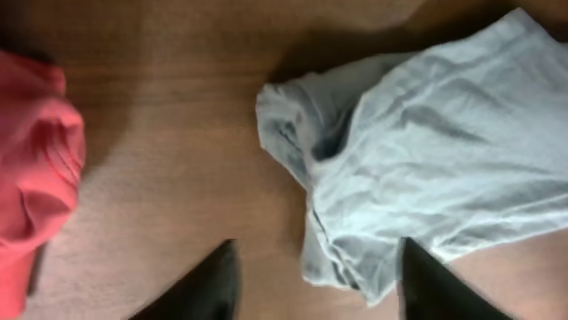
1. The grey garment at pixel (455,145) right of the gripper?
yes
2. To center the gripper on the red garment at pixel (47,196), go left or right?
Should be left.
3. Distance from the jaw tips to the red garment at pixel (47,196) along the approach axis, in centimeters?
Close to 3.8 cm.
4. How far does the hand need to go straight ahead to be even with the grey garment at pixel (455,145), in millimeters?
Roughly 91 mm.
